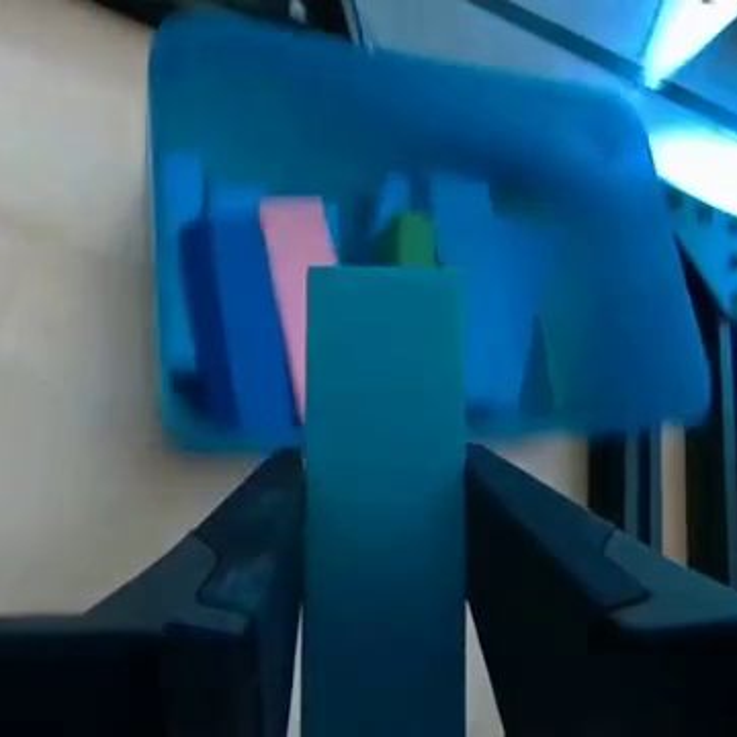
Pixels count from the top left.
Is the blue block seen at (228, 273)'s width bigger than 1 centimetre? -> yes
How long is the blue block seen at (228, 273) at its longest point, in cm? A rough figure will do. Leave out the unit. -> 7
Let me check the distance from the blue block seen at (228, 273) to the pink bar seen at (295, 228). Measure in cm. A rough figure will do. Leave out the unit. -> 3
